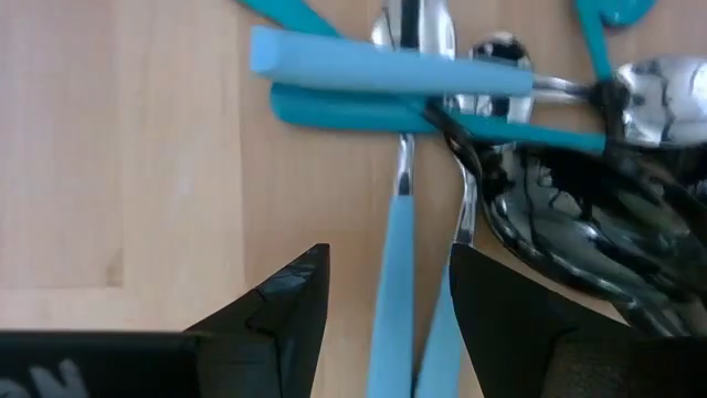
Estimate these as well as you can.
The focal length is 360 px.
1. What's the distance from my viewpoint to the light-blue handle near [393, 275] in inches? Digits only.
4.9
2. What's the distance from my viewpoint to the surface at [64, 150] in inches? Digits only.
5.3
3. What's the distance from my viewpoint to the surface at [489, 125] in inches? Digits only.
4.5
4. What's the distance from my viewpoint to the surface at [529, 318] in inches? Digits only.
2.6
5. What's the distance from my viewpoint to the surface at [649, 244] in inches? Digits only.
4.0
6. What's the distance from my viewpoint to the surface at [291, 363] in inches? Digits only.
2.6
